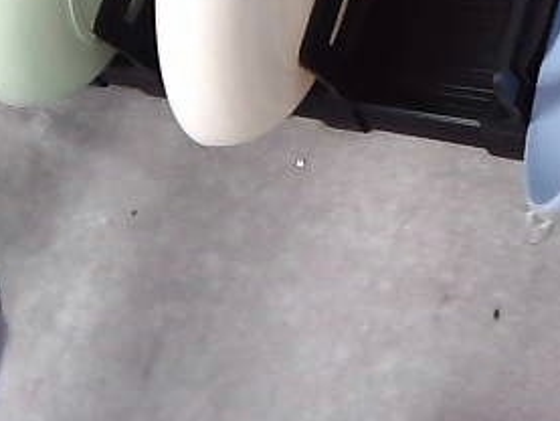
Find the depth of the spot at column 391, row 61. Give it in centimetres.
44.1 centimetres
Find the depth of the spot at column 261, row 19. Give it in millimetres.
327 millimetres
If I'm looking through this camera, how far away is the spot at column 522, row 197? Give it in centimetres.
39.7 centimetres
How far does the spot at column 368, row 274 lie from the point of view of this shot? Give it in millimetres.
427 millimetres
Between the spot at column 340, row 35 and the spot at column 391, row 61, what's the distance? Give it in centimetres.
4.6 centimetres
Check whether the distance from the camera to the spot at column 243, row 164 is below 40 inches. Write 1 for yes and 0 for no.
1
